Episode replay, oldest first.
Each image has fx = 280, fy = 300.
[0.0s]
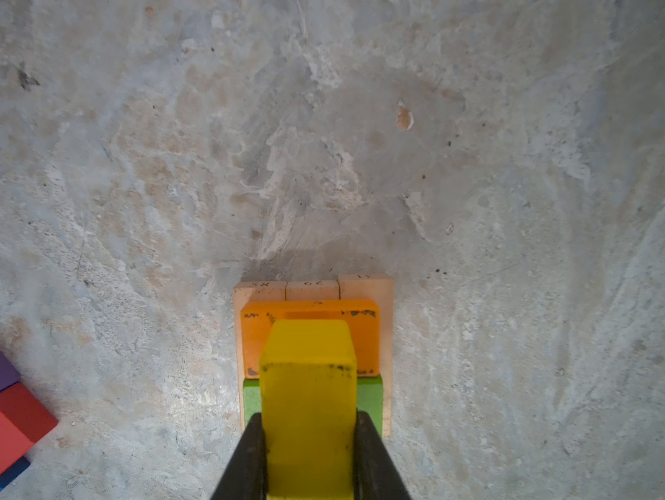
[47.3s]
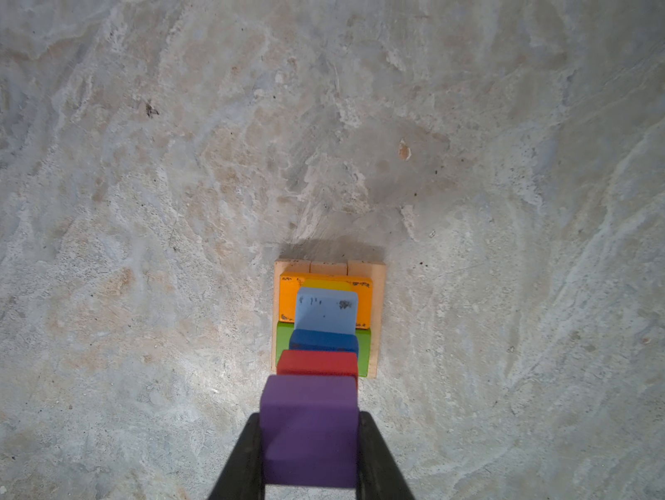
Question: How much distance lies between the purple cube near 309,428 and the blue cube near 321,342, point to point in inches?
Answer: 1.7

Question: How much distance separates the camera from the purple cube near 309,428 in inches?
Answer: 3.2

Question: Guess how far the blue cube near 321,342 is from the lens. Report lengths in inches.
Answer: 4.8

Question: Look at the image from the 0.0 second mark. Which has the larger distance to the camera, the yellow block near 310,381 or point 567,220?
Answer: point 567,220

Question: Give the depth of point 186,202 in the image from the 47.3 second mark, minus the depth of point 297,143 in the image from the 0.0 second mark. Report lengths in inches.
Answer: 2.5

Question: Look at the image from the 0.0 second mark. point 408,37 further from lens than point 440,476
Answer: No.

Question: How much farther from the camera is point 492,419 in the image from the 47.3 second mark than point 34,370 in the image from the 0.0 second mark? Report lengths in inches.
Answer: 2.9

